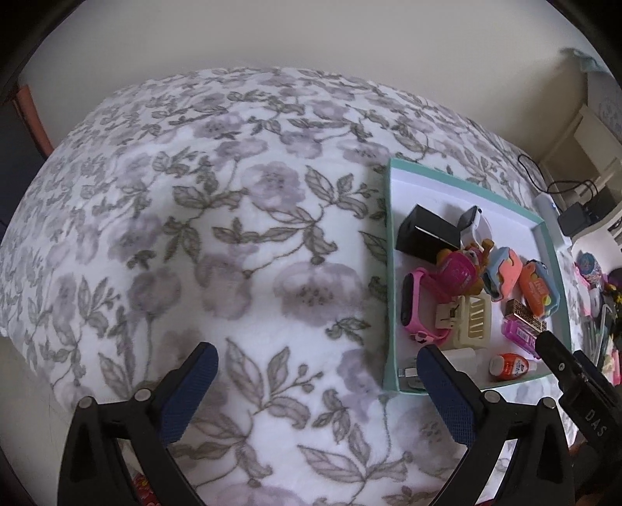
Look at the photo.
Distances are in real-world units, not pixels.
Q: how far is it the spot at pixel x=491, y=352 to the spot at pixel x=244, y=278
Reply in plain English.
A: Around 25 centimeters.
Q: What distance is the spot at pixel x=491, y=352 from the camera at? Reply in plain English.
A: The depth is 18 centimeters.
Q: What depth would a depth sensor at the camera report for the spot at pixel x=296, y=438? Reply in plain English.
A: I'd estimate 15 centimeters.
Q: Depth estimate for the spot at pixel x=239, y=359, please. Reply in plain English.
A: 17 centimeters or so.
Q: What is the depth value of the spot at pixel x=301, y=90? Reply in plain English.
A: Looks like 33 centimeters.
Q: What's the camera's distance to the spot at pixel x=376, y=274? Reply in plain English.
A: Around 20 centimeters.
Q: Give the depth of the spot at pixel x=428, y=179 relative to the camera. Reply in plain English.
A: Roughly 24 centimeters from the viewpoint.
